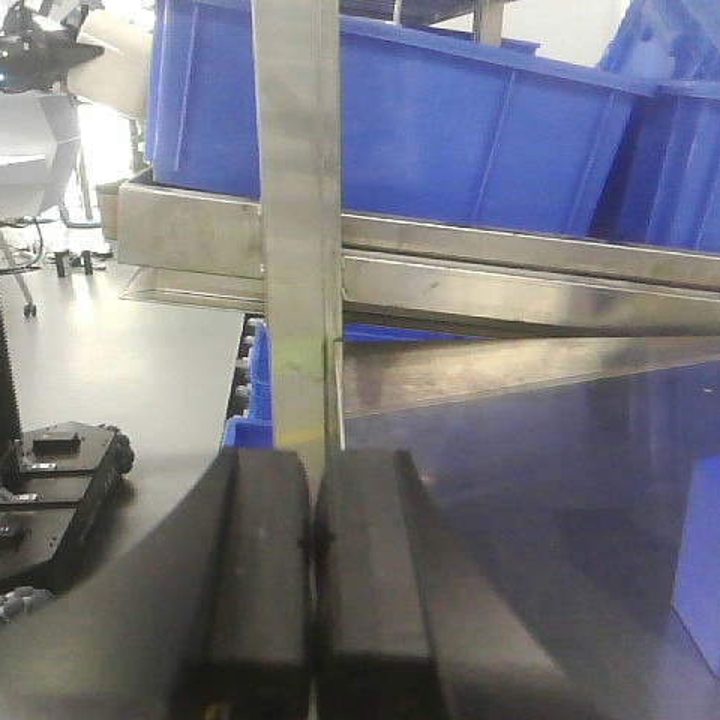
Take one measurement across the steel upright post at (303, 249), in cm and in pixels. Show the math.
Real size ≈ 6.0 cm
Endpoints: (263, 249), (341, 249)
Size in the image = 341 - 263 = 78 px
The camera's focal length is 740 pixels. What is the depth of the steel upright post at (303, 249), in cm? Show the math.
Depth = focal length * real size / size in the image = 740 * 6.0 / 78 = 56.9 cm
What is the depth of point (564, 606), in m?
0.31
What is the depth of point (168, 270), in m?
0.63
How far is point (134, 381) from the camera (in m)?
2.15
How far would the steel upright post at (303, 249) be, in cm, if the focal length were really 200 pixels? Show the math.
Depth = focal length * real size / size in the image = 200 * 6.0 / 78 = 15.4 cm
